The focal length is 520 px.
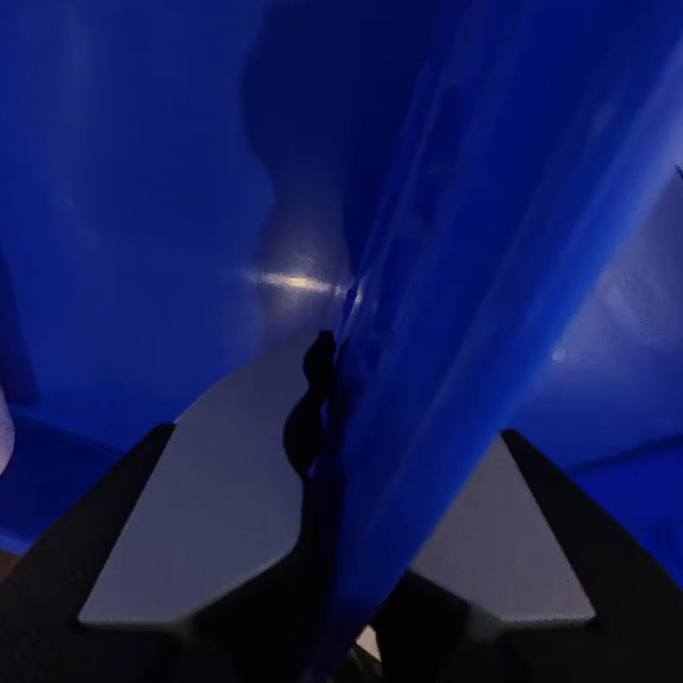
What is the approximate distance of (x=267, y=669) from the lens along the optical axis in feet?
0.242

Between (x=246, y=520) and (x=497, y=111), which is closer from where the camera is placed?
(x=497, y=111)

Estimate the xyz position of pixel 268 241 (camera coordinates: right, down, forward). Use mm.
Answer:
(-21, -29, 157)

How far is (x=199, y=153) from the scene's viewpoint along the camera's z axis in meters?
0.146

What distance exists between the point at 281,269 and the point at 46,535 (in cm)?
10.4

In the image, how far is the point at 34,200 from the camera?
16.8 centimetres

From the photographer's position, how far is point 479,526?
2.96 inches

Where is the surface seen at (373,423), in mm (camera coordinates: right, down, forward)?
(5, 12, 75)

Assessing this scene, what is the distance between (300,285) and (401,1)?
3.08 inches

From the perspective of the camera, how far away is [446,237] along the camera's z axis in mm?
62

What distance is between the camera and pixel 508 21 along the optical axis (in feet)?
0.198

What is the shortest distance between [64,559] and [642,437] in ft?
1.040

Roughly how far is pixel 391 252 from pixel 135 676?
0.074 m

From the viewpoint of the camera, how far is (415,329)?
0.213 feet

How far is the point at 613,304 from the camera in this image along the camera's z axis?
26.1 centimetres

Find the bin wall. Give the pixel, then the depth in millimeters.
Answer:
(296, 281), 164 millimeters
